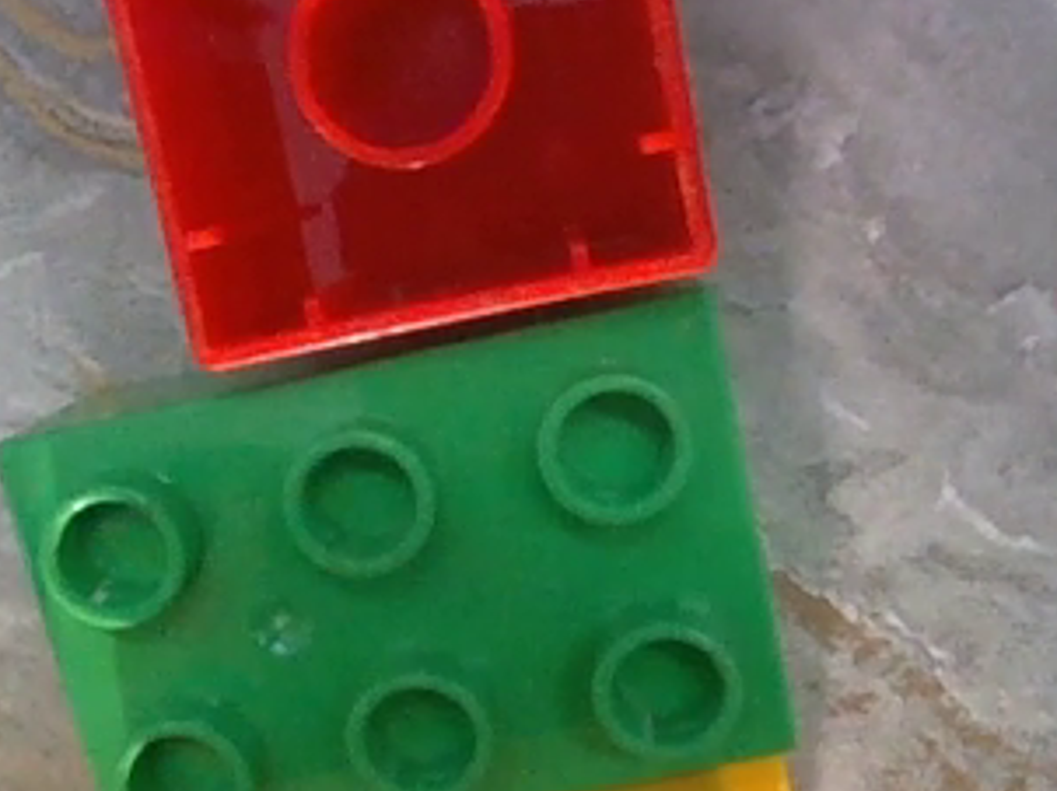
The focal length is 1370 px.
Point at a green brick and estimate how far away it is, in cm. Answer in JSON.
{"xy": [449, 579], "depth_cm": 8.8}
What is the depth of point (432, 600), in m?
0.088
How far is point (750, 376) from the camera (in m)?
0.105
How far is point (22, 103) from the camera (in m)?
0.102
